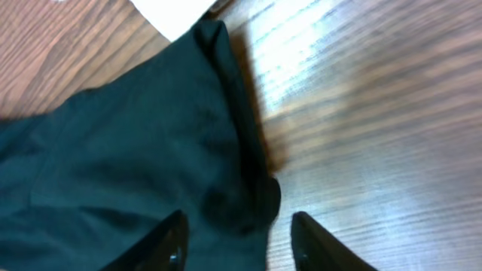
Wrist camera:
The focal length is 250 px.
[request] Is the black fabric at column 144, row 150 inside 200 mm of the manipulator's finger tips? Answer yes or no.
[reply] yes
